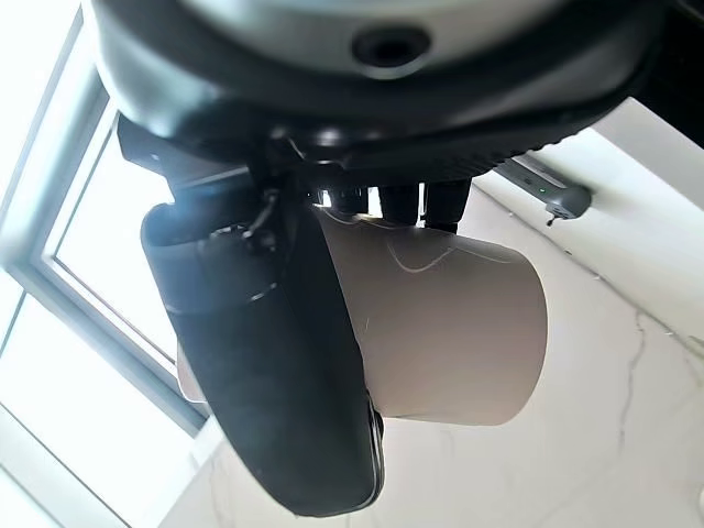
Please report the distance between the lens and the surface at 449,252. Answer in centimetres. 10.6 centimetres
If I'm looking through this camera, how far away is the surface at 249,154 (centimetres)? 5.7 centimetres
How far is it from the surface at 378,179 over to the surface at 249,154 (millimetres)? 28 millimetres
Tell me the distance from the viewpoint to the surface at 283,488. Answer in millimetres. 75 millimetres
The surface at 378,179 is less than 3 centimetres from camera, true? no
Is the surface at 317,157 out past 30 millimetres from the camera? yes
